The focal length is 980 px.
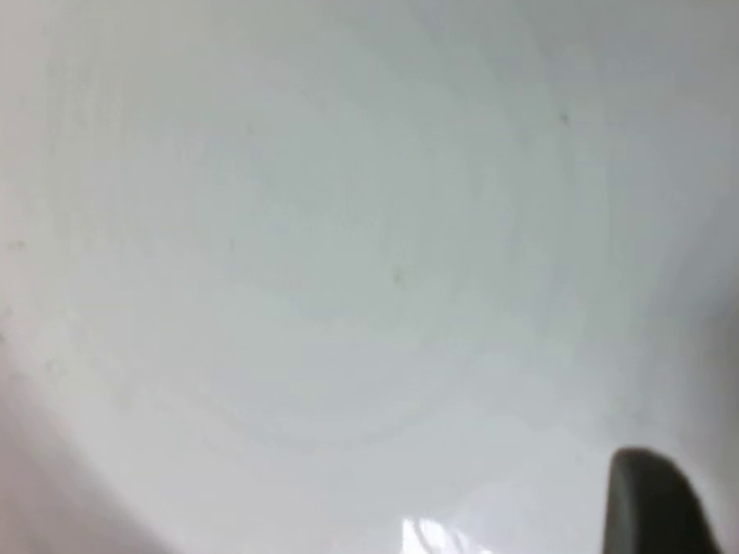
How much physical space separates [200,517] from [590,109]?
0.110 metres

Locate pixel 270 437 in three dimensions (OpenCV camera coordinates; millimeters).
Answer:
(-18, 29, 181)

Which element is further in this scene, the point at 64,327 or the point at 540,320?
the point at 64,327

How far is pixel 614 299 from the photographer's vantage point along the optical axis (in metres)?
0.145

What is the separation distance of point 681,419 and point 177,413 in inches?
3.74

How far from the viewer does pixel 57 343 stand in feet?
0.667

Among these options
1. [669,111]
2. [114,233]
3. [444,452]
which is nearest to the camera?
[669,111]

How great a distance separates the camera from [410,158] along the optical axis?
0.523 feet

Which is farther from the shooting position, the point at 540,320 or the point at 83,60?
the point at 83,60

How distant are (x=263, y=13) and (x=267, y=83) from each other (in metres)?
0.012

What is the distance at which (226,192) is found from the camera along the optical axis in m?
0.176

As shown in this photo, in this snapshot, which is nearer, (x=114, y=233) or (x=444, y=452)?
(x=444, y=452)

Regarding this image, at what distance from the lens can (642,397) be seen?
144mm

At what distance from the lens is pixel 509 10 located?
0.147 m

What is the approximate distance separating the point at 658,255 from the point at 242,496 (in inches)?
3.61

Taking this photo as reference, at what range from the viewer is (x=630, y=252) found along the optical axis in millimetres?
142

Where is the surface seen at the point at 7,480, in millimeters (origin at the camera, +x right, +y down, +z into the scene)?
(-72, 40, 200)

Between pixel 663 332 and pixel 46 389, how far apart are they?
127 mm

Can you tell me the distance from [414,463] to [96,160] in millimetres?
84

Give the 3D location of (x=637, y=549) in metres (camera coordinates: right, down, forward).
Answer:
(0.025, 0.026, 0.093)

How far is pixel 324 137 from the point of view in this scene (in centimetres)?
16.6

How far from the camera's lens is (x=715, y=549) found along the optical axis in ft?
0.305

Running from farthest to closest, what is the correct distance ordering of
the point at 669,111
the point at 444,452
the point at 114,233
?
the point at 114,233 → the point at 444,452 → the point at 669,111
